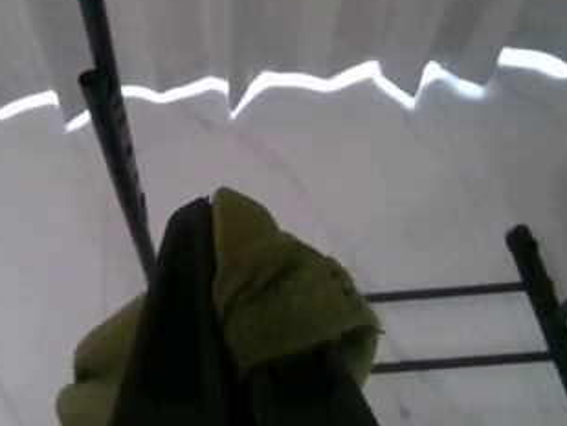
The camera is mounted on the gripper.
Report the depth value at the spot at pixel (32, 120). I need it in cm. 142.6
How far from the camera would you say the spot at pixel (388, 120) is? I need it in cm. 150.2
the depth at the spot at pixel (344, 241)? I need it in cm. 132.5
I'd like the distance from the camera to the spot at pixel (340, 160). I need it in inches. 56.5
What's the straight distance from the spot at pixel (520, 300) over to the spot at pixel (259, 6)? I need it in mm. 812
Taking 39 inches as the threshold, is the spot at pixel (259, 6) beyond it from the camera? yes
